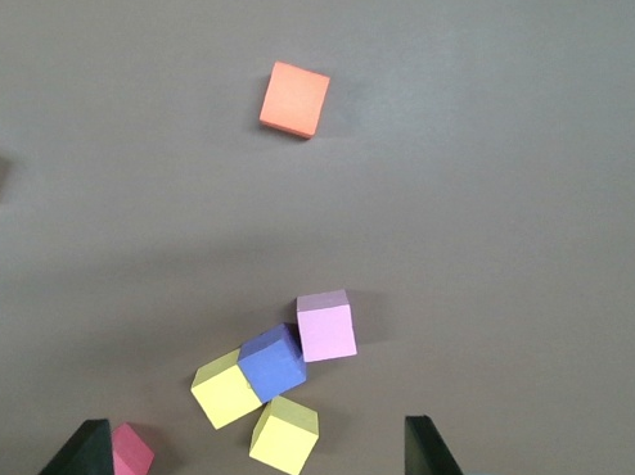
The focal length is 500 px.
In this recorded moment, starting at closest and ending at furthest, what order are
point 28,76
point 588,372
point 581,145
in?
point 28,76 → point 581,145 → point 588,372

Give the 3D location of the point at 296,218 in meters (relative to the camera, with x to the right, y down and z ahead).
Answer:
(-0.026, -0.022, 0.599)

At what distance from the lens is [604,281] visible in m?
0.626

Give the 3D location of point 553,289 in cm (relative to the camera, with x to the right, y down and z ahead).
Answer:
(29.0, 6.4, 62.5)

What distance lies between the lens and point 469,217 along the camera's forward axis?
1.994 feet

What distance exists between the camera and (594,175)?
60.7cm

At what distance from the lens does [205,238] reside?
59.6cm

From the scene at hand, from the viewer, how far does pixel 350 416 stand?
63.8cm

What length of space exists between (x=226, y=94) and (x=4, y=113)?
26.4cm

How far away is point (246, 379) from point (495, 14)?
0.504 metres

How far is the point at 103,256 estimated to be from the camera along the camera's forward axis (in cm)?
59.3

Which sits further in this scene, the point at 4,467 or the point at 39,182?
the point at 4,467

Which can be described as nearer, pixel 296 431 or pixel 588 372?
pixel 296 431

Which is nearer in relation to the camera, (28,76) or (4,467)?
(28,76)

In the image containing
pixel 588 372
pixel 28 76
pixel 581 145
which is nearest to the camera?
pixel 28 76

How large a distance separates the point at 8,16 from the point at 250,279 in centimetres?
41.2

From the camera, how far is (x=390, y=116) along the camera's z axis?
1.925 feet

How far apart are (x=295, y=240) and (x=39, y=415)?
40.2 cm

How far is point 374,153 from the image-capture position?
23.31 inches

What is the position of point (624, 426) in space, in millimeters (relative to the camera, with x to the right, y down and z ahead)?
(396, 246, 655)

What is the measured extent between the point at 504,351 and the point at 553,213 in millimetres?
180

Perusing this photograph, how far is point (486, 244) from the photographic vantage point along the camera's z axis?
613mm

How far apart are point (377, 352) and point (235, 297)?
19.0cm
